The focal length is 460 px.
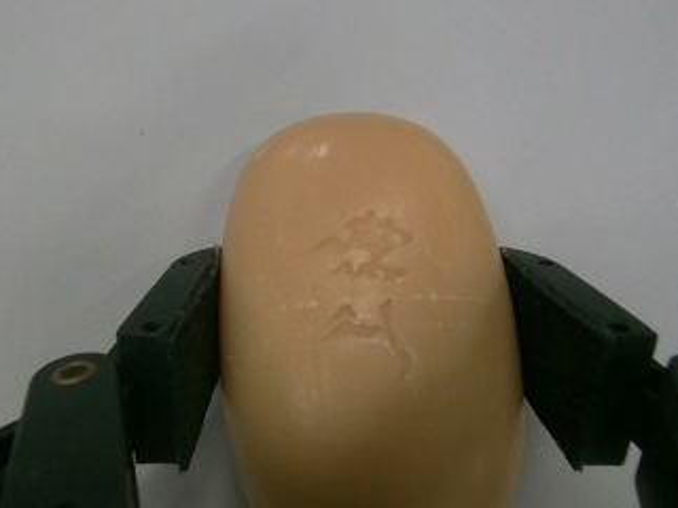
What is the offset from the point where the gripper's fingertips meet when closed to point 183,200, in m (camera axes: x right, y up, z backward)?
(-0.042, 0.021, -0.001)

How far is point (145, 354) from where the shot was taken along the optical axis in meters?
0.064

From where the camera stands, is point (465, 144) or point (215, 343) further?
point (465, 144)

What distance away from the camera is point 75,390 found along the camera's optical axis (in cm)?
5.9

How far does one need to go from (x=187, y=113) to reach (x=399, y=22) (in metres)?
0.069

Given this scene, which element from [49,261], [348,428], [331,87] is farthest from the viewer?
[331,87]

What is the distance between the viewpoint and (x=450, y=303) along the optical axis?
0.249 feet

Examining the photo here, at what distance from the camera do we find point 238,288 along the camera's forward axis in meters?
0.080

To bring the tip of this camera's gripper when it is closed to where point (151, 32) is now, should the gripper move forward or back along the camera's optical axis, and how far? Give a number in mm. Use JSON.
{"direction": "forward", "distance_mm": 20}

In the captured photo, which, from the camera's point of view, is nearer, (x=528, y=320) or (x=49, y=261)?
(x=528, y=320)

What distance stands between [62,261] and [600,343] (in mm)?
113

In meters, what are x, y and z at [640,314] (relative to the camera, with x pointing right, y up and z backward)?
(0.070, -0.014, -0.111)

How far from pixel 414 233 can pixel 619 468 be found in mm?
66

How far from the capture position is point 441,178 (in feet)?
0.285

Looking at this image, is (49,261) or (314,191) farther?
(49,261)

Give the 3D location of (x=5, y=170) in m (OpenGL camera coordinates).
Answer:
(-0.088, 0.022, -0.115)

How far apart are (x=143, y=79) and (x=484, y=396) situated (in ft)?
0.393

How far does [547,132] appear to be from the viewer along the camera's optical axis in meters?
0.128

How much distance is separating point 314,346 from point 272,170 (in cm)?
3.5

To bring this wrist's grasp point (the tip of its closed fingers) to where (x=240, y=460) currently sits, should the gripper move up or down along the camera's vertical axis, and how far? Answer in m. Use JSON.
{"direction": "down", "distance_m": 0.026}

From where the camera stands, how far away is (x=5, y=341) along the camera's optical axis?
101mm

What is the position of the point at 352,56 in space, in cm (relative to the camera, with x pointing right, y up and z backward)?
(0.4, 5.7, -13.4)

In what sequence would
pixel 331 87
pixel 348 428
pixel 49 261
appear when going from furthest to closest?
pixel 331 87 > pixel 49 261 > pixel 348 428

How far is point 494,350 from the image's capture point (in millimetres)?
78

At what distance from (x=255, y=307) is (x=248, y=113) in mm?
69

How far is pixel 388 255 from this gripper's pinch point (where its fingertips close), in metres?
0.038

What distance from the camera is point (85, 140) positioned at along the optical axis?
12.0 centimetres
